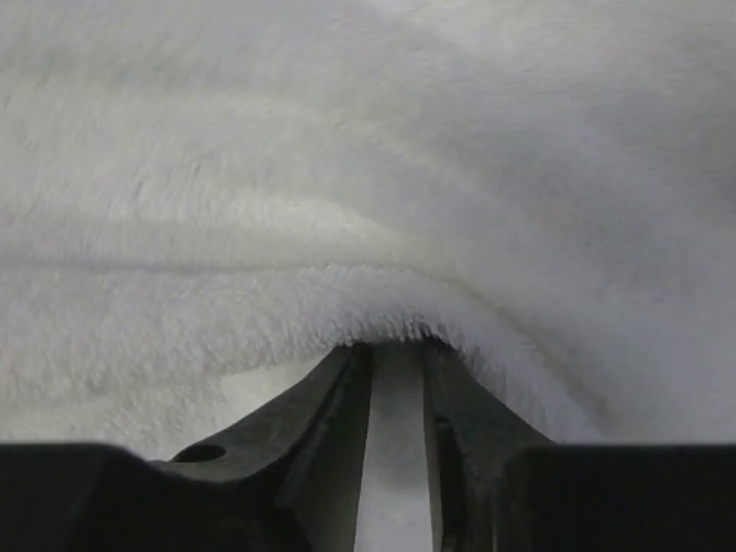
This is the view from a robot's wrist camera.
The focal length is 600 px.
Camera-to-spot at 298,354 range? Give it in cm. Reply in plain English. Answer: Approximately 15.1 centimetres.
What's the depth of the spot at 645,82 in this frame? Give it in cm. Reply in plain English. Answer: 14.1 centimetres or so.
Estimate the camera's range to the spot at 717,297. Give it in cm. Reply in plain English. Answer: The depth is 14.9 centimetres.
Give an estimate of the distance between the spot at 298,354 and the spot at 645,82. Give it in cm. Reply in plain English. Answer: Just about 11.0 centimetres.
